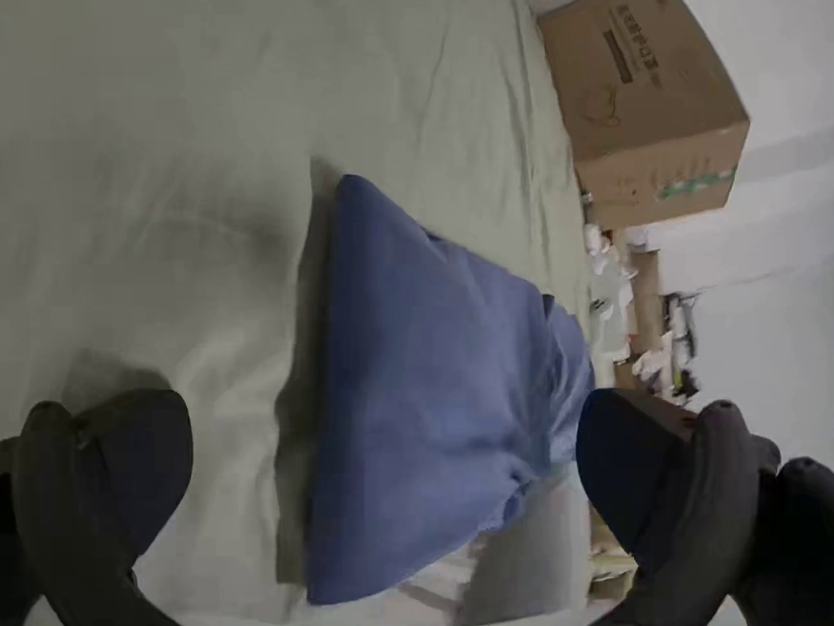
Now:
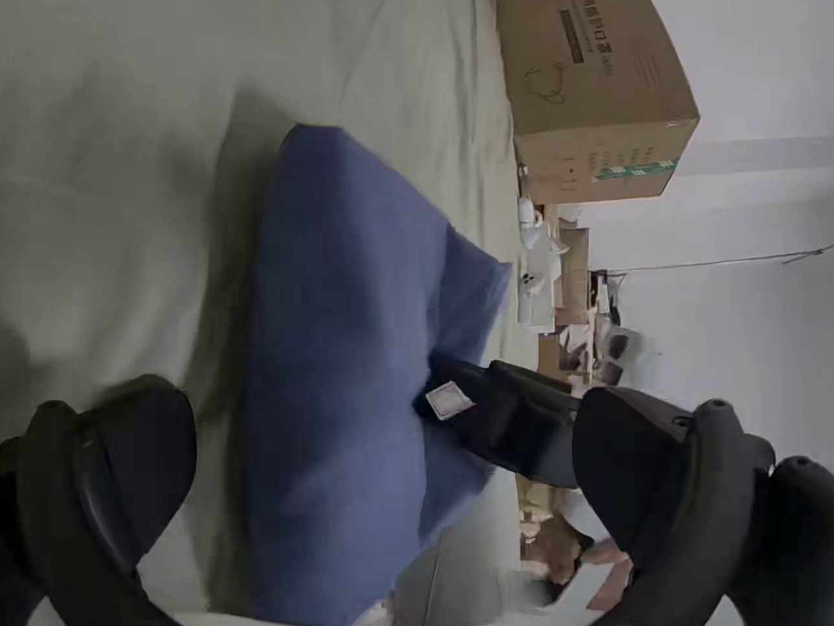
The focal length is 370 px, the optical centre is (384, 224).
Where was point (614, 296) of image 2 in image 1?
[689, 319]
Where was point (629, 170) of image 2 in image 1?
[691, 184]
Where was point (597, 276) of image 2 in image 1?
[671, 299]
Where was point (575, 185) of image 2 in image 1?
[640, 206]
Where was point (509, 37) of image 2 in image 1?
[559, 66]
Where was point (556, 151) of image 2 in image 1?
[617, 174]
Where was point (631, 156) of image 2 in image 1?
[689, 169]
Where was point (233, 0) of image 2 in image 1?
[322, 79]
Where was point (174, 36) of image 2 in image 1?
[284, 114]
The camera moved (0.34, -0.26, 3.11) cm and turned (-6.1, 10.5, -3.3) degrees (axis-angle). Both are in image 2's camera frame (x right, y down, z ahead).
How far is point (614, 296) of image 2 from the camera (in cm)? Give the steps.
In image 1: (689, 319)
Lens distortion: too large to triangulate
Depth: about 239.9 cm
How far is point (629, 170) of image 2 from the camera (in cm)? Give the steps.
In image 1: (691, 184)
Lens distortion: too large to triangulate
Depth: about 93.7 cm
